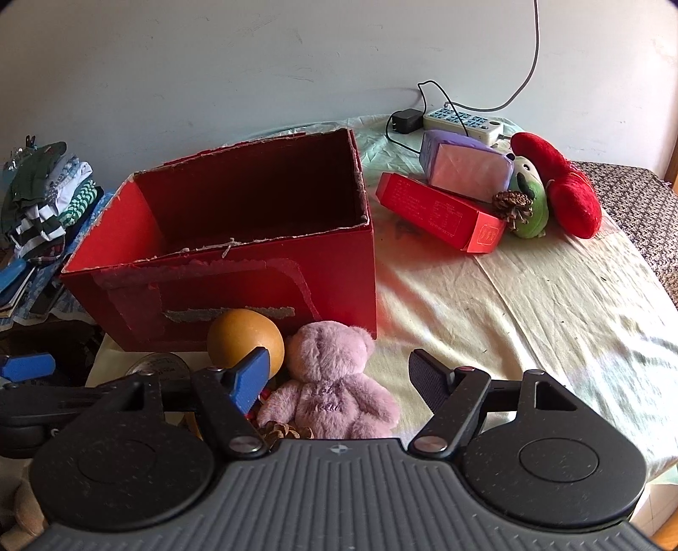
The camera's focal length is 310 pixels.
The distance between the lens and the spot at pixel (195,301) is 232mm.
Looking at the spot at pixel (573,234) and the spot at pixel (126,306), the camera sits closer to the spot at pixel (126,306).
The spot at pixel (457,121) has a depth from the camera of 560mm.
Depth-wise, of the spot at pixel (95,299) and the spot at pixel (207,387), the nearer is the spot at pixel (207,387).
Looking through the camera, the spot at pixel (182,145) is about 665mm away.
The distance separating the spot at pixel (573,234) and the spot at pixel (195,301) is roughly 436mm.
